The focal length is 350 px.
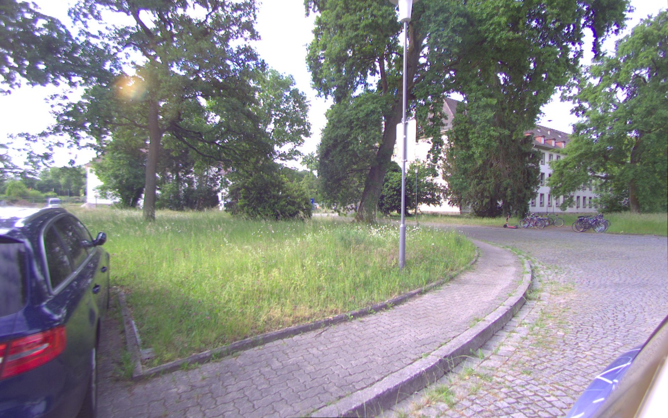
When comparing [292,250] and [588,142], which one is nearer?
[292,250]

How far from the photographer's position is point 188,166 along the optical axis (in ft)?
132

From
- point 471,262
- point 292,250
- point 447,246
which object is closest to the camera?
point 292,250

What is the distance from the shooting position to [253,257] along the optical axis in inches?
250

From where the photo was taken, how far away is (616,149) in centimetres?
3866

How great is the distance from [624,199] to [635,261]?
4955cm

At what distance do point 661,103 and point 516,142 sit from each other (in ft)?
54.2

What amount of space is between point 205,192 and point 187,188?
7.86 ft

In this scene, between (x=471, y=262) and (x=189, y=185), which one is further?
(x=189, y=185)

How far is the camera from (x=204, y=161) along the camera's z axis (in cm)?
2652

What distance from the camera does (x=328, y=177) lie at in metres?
20.5

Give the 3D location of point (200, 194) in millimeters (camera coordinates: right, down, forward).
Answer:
(-14905, -1115, 39789)

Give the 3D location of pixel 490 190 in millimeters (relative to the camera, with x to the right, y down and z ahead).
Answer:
(15054, -1280, 32315)

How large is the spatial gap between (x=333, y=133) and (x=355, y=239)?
10.8 meters

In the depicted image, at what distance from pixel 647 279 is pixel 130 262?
10235mm

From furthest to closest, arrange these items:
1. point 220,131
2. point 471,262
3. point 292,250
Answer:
point 220,131
point 471,262
point 292,250

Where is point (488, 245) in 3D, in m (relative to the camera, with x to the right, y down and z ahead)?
(6.08, 1.49, 13.19)

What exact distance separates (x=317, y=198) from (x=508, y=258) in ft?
44.9

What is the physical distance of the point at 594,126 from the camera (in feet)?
132

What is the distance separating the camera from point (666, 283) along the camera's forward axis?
6856mm

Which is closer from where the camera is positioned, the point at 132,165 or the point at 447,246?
the point at 447,246

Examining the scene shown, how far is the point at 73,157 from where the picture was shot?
1557 centimetres

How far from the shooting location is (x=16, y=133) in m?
16.0
